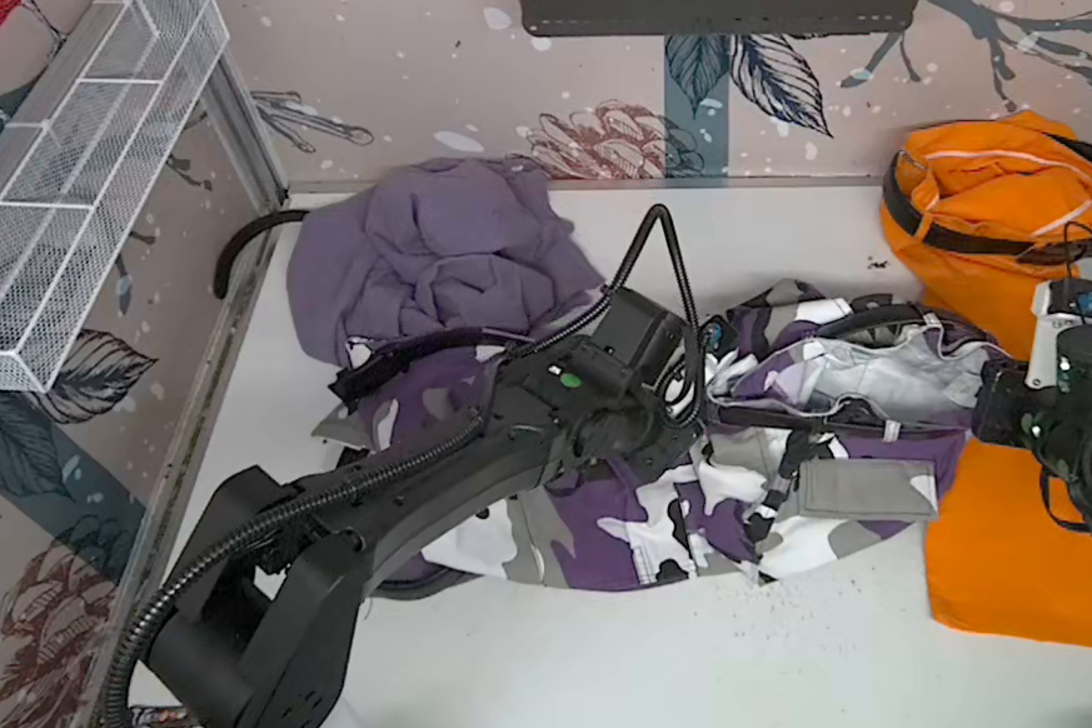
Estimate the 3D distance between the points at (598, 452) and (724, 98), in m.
0.651
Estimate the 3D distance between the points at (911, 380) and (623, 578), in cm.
36.0
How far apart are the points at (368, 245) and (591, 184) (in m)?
0.323
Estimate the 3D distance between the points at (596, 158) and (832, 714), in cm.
74.2
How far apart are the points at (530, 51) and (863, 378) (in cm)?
56.3
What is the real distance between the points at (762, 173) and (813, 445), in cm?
50.9
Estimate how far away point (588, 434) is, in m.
0.625
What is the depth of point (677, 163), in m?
1.256
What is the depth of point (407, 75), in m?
1.153
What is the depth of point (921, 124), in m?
1.172
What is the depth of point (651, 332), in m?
0.688
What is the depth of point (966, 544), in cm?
90.3
